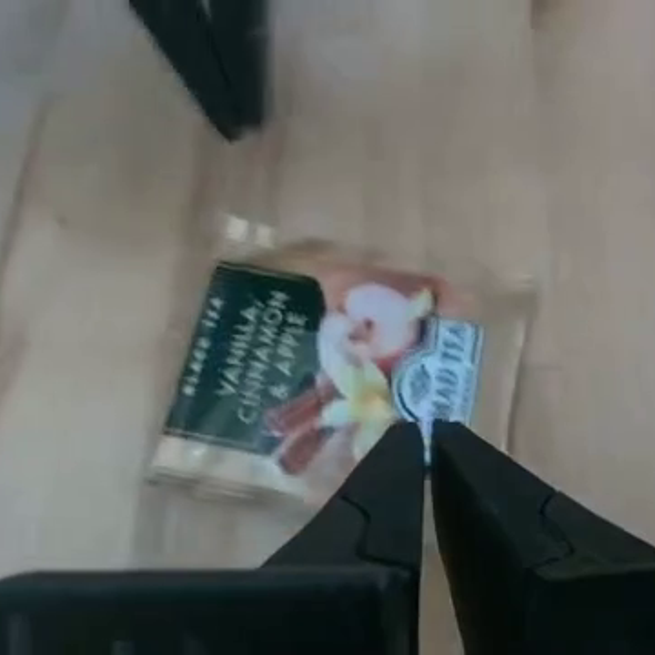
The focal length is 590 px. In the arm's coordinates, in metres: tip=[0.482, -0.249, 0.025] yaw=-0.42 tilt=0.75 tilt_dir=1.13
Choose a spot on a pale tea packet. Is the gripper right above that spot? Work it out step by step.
Pale tea packet: pixel (324, 372)
Spot straight below the gripper: (412, 458)
Error right in the image ≈ -0.020 m
Error up in the image ≈ 0.020 m
Image right, in the arm's axes = (cos(yaw), sin(yaw)) = (cos(-0.42), sin(-0.42)) = (0.913, -0.408)
Image up, in the arm's axes = (-sin(yaw), cos(yaw)) = (0.408, 0.913)
Move = error right × image right + error up × image up = -0.020 × (0.913, -0.408) + 0.020 × (0.408, 0.913) = (-0.010, 0.026) m
Target = tip + move = (0.482, -0.249) + (-0.010, 0.026) = (0.472, -0.223) m
Distance to move = √((-0.010)² + 0.026²) = 0.028 m
Lined up (within 0.02 m)? 0.028 ≥ 0.02, so no
